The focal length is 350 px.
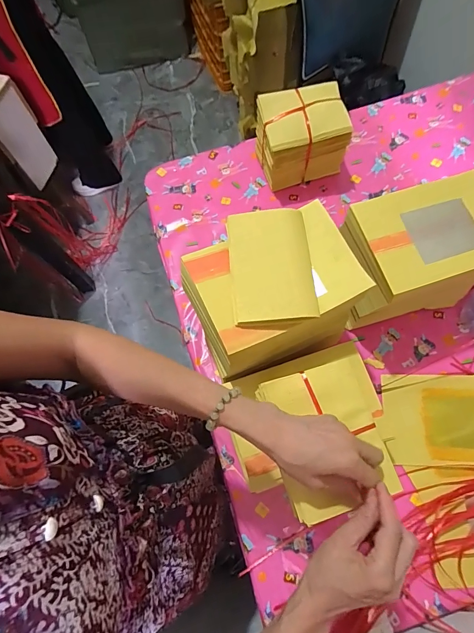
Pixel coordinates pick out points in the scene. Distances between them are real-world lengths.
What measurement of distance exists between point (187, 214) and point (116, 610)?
707mm

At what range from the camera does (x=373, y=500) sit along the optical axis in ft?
1.086

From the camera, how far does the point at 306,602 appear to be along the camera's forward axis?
1.005 feet

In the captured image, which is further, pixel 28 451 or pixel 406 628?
pixel 406 628

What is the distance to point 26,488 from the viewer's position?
0.711 feet

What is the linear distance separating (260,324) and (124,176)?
5.044 feet

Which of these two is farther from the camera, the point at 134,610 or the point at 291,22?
the point at 291,22

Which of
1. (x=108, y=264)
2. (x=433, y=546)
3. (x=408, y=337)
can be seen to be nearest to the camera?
(x=433, y=546)

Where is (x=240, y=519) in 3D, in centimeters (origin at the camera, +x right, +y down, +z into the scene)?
(0.8, 34.3, 57.1)

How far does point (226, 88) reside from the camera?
178.0 cm

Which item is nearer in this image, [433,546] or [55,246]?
[433,546]

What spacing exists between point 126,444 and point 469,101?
3.324 ft

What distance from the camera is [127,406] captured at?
46.6 cm

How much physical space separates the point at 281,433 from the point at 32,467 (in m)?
0.217

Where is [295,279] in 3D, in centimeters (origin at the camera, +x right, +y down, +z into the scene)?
(8.4, -4.9, 50.0)

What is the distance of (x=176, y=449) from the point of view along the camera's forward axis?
1.528 ft

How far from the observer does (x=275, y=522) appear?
0.562 metres

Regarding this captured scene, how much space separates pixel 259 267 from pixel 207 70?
6.196 ft

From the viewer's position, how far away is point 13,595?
0.181 metres

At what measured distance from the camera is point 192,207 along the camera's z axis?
80.2cm

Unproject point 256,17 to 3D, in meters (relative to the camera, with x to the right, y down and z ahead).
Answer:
(0.076, -1.043, 1.326)

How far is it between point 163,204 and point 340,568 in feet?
2.425

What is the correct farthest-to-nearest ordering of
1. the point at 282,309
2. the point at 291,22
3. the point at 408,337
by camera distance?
the point at 291,22
the point at 408,337
the point at 282,309
